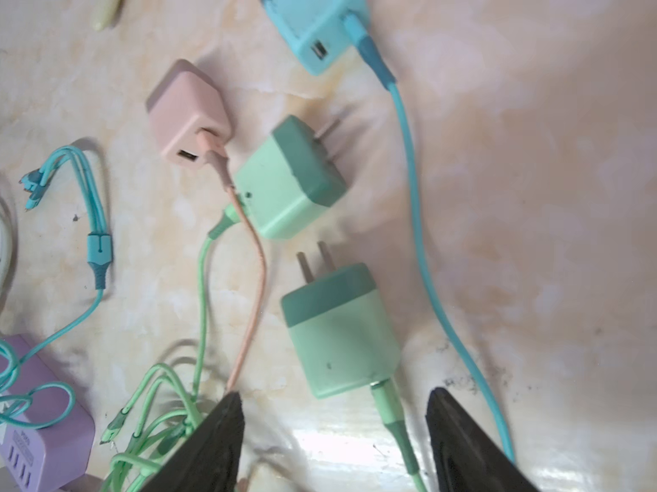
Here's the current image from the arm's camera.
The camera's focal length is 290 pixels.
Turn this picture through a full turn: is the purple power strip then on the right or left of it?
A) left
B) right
A
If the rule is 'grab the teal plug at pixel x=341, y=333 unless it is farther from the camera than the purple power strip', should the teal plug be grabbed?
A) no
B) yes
B
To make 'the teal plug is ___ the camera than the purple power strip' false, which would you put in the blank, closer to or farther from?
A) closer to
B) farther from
B
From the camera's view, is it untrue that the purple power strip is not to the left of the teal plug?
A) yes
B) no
A
